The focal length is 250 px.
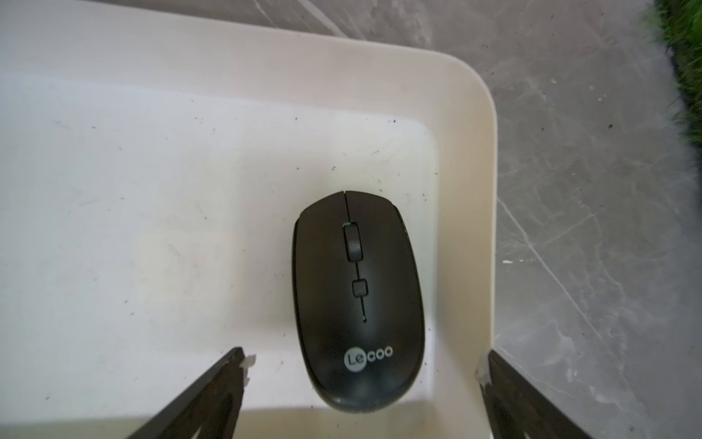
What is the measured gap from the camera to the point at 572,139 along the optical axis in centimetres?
15.7

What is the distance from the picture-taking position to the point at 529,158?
152mm

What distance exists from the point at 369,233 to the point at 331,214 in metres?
0.020

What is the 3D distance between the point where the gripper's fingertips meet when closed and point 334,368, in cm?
1.0

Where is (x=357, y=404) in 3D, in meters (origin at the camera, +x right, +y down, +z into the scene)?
(0.001, 0.068, 0.098)

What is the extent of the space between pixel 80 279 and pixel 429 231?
17.9 centimetres

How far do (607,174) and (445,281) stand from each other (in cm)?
13.2

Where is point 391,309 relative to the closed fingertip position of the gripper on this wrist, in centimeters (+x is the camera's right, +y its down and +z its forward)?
(1.5, -1.5, 1.0)

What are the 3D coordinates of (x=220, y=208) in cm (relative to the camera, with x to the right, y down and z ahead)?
(-7.1, -0.6, 13.0)

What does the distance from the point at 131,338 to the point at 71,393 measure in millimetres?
34

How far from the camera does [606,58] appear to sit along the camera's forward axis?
163 millimetres

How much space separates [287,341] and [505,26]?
216mm

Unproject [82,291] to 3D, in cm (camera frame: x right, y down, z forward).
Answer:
(-13.2, 3.2, 11.9)

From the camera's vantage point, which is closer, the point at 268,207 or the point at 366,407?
the point at 366,407

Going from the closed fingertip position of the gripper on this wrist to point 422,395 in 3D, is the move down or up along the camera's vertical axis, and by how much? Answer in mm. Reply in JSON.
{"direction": "down", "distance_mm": 41}

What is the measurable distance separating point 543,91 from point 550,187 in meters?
0.057

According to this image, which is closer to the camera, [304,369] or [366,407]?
[366,407]

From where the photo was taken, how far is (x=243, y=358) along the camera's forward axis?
0.096 m

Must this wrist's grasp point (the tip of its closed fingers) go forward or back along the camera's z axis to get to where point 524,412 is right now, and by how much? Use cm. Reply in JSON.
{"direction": "back", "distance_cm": 2.4}

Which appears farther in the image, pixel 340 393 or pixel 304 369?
pixel 304 369

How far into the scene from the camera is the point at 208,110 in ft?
0.426

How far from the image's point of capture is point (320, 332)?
101 mm

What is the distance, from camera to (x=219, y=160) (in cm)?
13.0

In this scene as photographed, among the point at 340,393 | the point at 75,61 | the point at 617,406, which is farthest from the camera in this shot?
the point at 617,406

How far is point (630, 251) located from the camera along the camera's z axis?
16.2 centimetres

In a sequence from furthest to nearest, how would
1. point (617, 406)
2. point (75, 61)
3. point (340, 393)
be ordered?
point (617, 406)
point (75, 61)
point (340, 393)

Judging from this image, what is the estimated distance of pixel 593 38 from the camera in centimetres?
16.2
